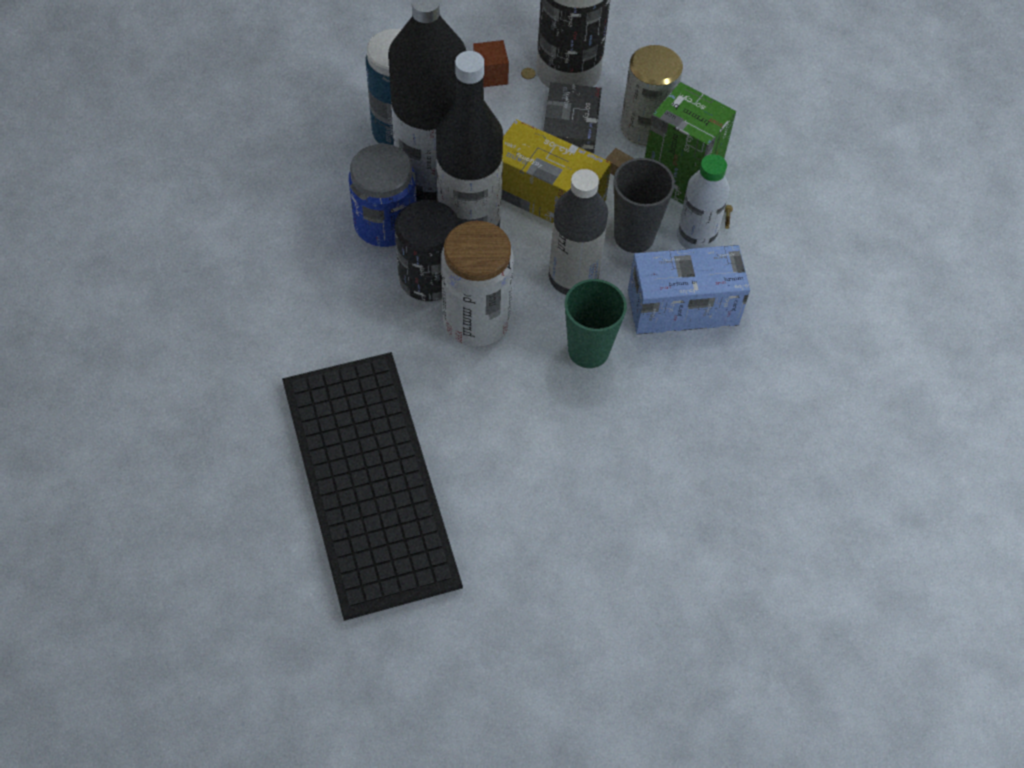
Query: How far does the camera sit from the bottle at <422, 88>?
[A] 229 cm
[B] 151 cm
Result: [B]
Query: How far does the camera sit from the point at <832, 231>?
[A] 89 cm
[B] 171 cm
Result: [B]
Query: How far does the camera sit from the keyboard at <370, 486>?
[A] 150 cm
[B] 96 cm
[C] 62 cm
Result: [A]
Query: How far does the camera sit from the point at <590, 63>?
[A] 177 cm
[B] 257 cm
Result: [A]
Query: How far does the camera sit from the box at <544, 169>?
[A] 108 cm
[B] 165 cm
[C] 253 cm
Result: [B]
